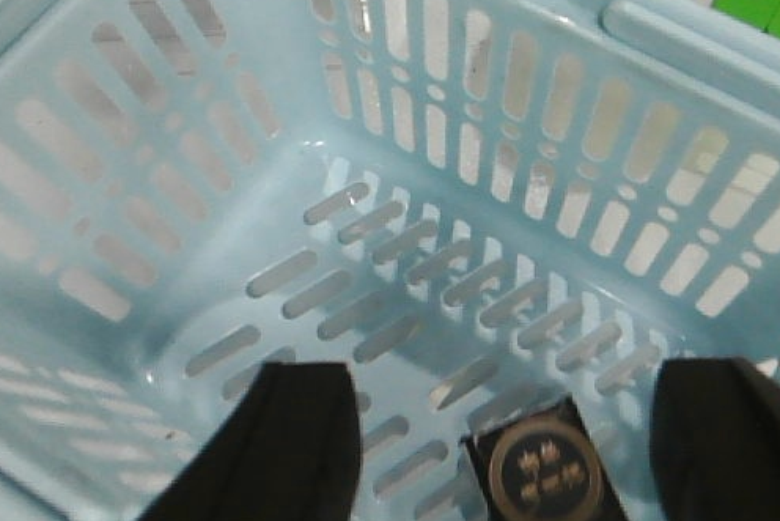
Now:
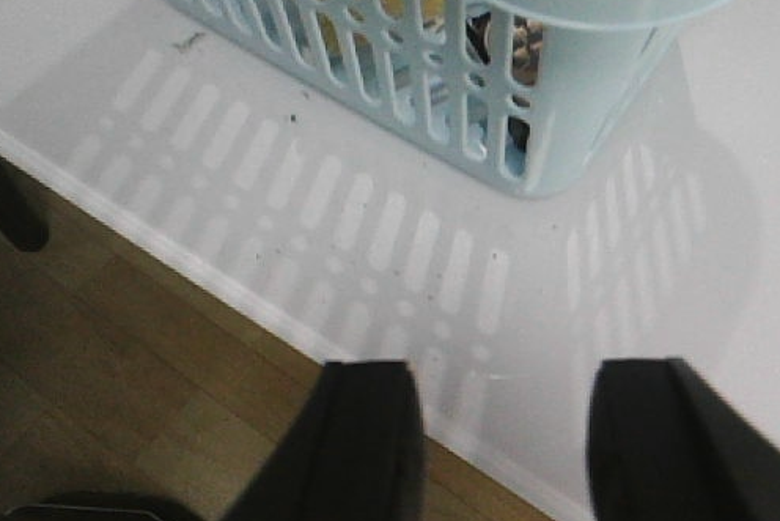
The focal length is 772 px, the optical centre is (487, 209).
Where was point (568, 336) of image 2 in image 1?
out of view
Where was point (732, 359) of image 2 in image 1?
out of view
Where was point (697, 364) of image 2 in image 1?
out of view
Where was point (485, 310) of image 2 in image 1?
out of view
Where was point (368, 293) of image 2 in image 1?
out of view
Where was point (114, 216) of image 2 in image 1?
out of view
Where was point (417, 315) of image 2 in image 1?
out of view
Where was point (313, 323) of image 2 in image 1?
out of view
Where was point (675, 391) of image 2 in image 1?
on the gripper
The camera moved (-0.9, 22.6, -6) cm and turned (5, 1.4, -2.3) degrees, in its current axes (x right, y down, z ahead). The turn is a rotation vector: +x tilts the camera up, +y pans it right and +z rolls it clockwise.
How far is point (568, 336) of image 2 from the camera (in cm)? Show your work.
Same point in image 1: out of view, so can't triangulate
Depth by eye ≈ 34.9 cm
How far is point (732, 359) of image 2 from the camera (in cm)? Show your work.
Same point in image 1: out of view, so can't triangulate
Depth by eye ≈ 34.9 cm
